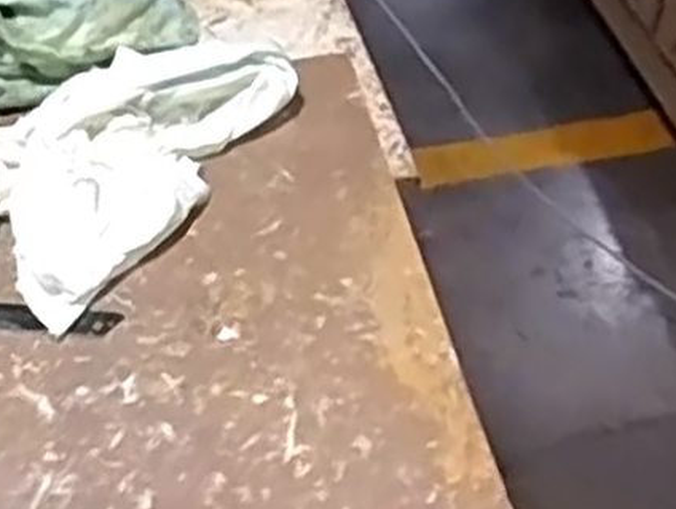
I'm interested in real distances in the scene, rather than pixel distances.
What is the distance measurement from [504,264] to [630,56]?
616 millimetres

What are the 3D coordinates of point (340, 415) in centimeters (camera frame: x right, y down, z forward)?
(0.1, 7.8, 52.6)

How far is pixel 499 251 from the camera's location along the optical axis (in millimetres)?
1793

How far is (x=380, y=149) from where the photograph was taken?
0.670 meters

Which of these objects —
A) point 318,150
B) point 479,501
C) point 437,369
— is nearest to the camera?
point 479,501

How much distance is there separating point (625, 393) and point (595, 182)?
0.403 m

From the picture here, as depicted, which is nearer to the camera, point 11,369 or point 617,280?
point 11,369

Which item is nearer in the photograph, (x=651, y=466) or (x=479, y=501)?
(x=479, y=501)

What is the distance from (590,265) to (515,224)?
0.471 feet

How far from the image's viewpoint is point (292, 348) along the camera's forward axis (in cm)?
55.8

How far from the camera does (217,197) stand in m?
0.632

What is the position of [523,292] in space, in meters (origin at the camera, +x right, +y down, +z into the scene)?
(0.306, 0.063, 1.762)

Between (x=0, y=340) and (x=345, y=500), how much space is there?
203 millimetres

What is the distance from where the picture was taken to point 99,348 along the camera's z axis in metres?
0.560

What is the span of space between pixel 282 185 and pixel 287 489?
0.205 m

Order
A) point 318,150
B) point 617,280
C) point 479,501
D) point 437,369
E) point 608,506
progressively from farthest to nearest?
point 617,280, point 608,506, point 318,150, point 437,369, point 479,501

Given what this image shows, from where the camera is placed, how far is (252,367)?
549mm

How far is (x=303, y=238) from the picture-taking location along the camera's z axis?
60.9 centimetres

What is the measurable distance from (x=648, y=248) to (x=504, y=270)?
0.276m

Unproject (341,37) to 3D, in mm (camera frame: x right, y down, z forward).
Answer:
(3, -157, 774)

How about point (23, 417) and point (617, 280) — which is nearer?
point (23, 417)

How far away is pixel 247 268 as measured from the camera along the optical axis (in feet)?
1.942

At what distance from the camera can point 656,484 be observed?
146.4cm
